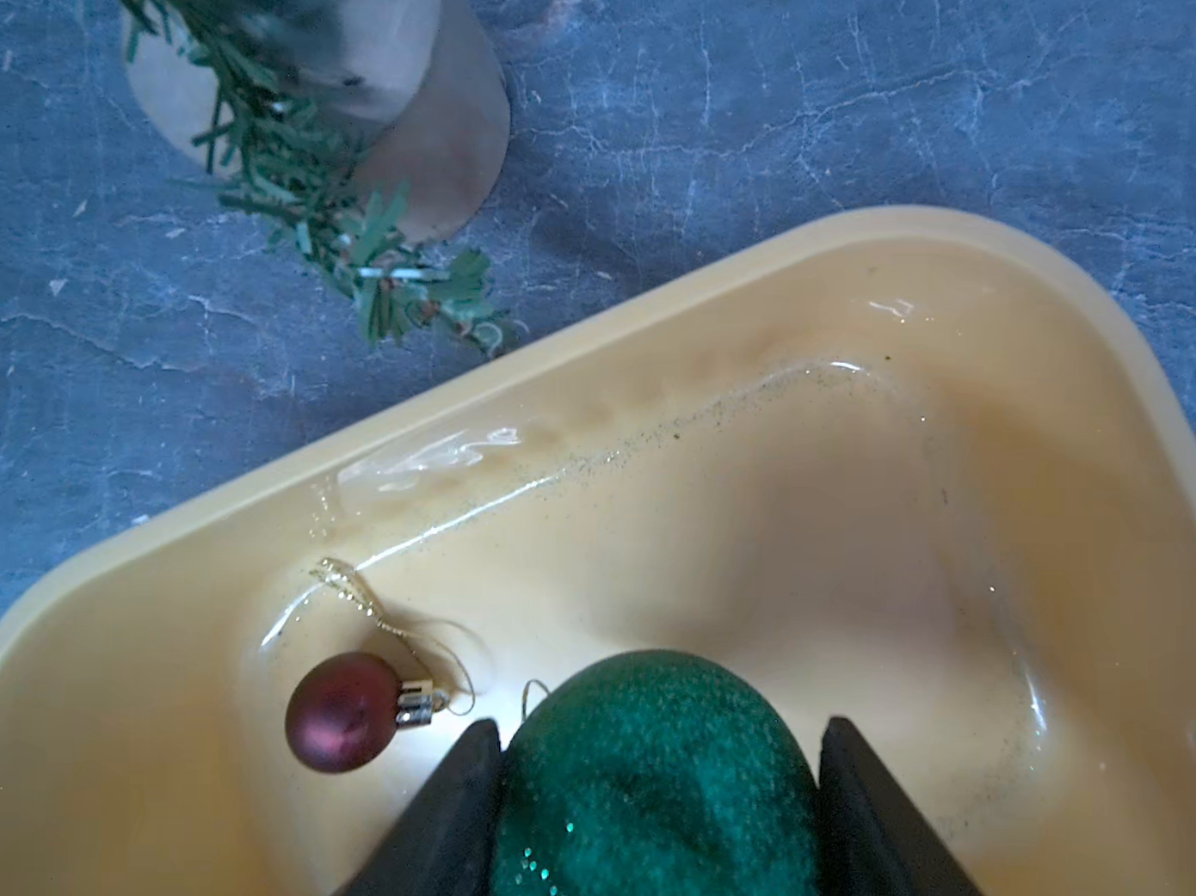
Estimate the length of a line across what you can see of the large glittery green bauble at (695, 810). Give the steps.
True size ≈ 4.3 cm
Endpoints: (501, 810), (816, 810)
Size in pixels = 816 − 501 = 315 px
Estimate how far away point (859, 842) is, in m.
0.07
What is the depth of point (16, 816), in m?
0.11
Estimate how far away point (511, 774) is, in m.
0.08
